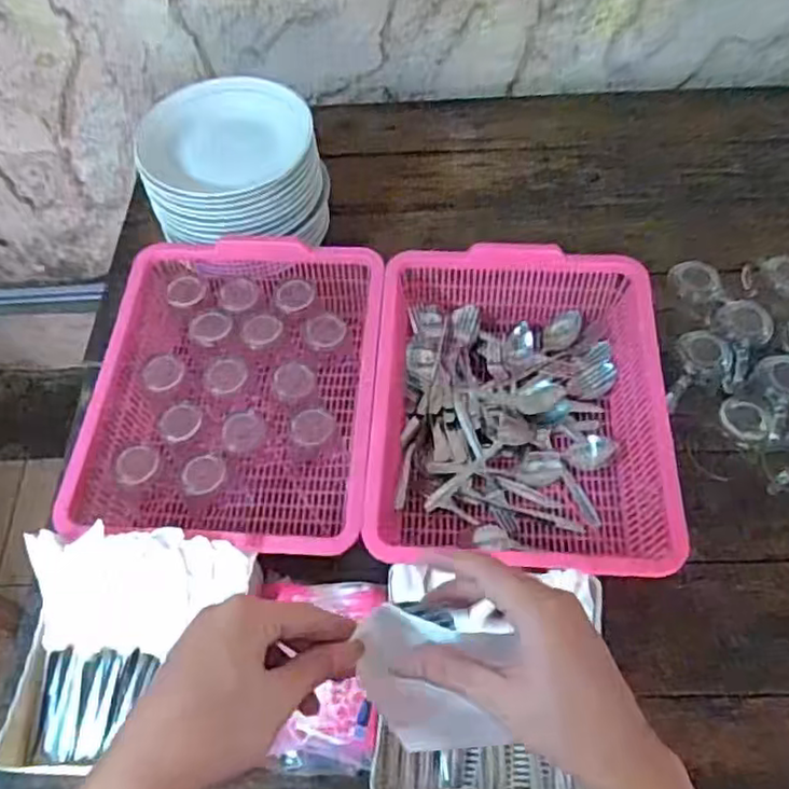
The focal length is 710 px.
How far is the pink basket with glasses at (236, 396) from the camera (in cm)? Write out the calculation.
Endpoints: (64, 471), (367, 469)
True size ≈ 35.5 cm
Size in the image = √((367 − 64)² + (471 − 469)²) = 303 px
Distance from the camera = focal length × true size ÷ size in the image = 710 × 35.5 ÷ 303 = 83.2 cm
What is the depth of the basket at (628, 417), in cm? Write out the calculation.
Endpoints: (526, 244), (526, 568)
True size ≈ 37.2 cm
Size in the image = 568 − 244 = 324 px
Distance from the camera = focal length × true size ÷ size in the image = 710 × 37.2 ÷ 324 = 81.5 cm
